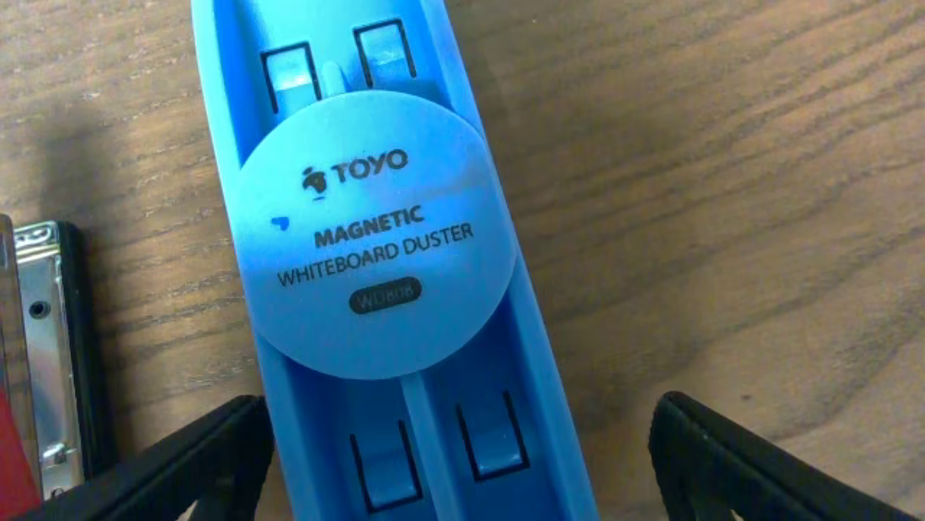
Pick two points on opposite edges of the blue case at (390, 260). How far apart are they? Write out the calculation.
Real span ≈ 4.9 cm
Endpoints: (246, 294), (513, 232)
Apparent span = √((513 − 246)² + (294 − 232)²) = 274 px
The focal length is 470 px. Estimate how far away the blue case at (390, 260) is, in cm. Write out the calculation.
Distance from the camera = focal length × real span ÷ apparent span = 470 × 4.9 ÷ 274 = 8.4 cm
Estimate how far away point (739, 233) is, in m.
0.113
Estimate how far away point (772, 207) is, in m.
0.114
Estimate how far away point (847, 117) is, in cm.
11.8
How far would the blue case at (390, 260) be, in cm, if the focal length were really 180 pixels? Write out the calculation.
Distance from the camera = focal length × real span ÷ apparent span = 180 × 4.9 ÷ 274 = 3.2 cm
